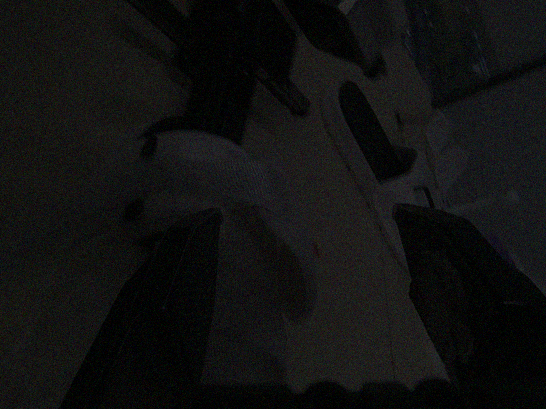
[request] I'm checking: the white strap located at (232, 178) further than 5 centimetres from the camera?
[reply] yes
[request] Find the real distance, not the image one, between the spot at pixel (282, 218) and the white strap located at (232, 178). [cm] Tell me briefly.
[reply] Just about 2.1 centimetres.
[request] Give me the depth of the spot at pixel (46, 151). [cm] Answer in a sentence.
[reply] The depth is 13.1 centimetres.
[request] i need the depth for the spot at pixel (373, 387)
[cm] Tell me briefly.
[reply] 5.6 centimetres, roughly.
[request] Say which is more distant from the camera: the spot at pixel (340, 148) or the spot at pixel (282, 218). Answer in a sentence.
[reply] The farther one is the spot at pixel (340, 148).
